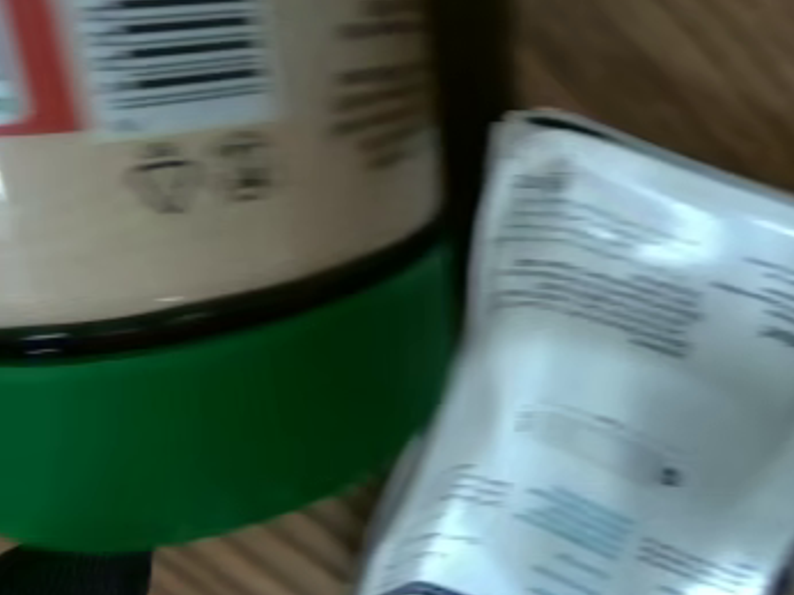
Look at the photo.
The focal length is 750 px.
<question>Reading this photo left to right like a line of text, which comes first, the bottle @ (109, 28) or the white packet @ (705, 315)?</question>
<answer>the bottle</answer>
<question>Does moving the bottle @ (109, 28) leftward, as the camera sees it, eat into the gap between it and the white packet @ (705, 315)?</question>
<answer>no</answer>
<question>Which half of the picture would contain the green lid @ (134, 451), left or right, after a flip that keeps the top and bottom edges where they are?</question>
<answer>right</answer>
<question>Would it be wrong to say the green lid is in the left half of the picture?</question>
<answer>no</answer>
